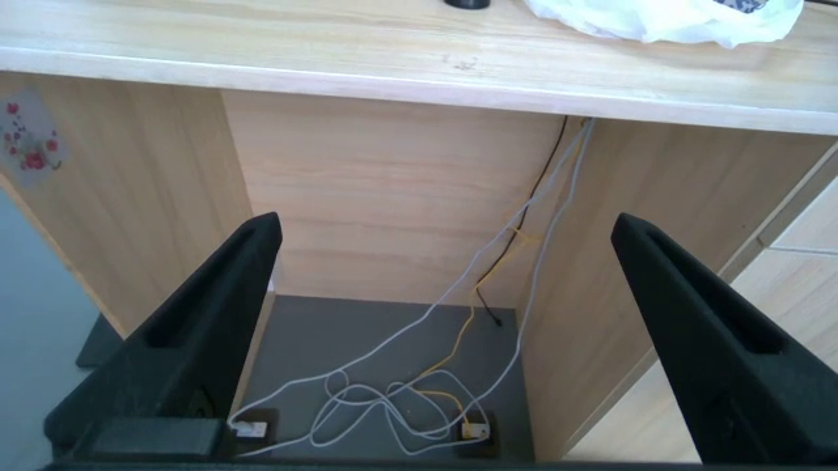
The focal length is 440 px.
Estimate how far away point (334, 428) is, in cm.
112.4
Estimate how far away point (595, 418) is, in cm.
81.4
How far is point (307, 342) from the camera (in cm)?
127.0
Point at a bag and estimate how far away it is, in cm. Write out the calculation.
Pixel: (728, 21)
Edges: (566, 24), (792, 24)
Apparent size = 792 - 566 = 226 px
Actual size ~ 20.2 cm
Distance = focal length * actual size / apparent size = 440 * 20.2 / 226 = 39.3 cm
